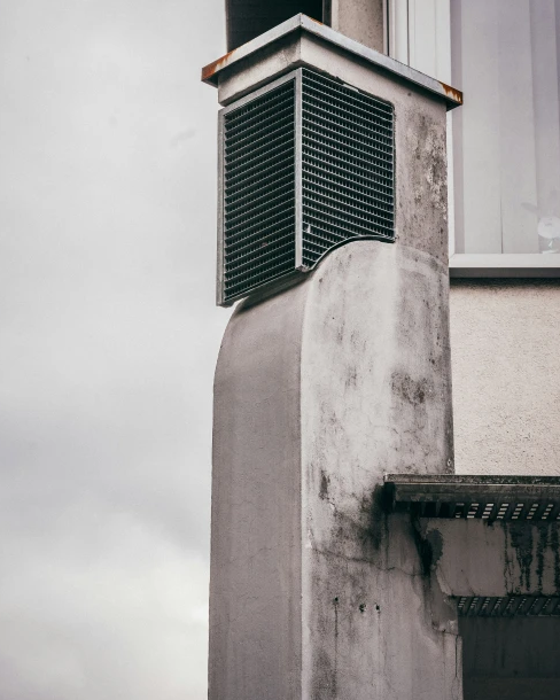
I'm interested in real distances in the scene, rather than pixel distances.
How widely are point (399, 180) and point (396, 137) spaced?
32 centimetres

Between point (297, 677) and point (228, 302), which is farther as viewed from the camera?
point (228, 302)

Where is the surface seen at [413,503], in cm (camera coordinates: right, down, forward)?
(82, 94, 809)

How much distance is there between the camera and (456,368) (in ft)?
31.2

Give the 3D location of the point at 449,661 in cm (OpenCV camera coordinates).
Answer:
(104, 191, 811)

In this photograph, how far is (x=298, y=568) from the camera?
25.0 feet

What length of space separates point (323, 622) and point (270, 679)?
0.45 metres

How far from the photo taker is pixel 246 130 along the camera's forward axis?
906 centimetres

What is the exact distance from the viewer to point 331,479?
7.95m

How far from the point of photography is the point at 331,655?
7.57 metres

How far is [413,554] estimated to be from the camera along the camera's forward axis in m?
8.15

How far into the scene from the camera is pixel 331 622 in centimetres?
765

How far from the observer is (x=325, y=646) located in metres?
7.56

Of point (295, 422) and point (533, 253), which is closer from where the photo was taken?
point (295, 422)

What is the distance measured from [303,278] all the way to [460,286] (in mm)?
1806

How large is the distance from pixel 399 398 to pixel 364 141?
5.93 ft

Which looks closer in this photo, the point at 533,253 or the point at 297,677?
the point at 297,677

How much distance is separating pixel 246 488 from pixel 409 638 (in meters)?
1.35

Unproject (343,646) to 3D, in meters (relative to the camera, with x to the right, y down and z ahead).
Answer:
(0.37, 1.72, 7.66)

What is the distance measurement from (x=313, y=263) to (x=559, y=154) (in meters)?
2.86

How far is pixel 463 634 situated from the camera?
9539 mm
